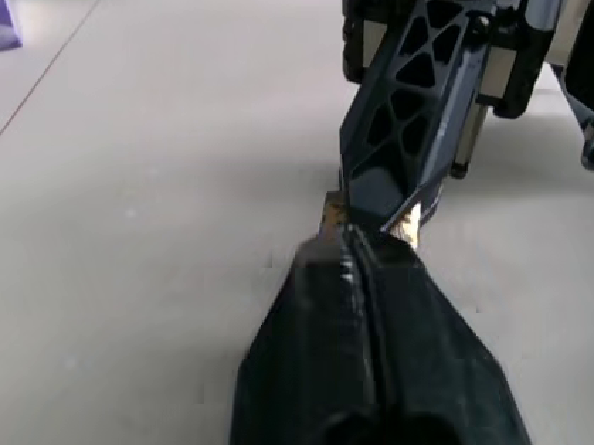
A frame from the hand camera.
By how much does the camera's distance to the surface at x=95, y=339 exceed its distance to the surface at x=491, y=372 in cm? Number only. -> 18.0
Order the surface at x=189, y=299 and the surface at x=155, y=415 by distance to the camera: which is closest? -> surface at x=155, y=415
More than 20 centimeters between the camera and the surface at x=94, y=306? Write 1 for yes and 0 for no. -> 1
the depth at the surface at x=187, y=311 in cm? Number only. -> 25.7
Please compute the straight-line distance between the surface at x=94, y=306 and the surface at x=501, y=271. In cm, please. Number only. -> 20.0
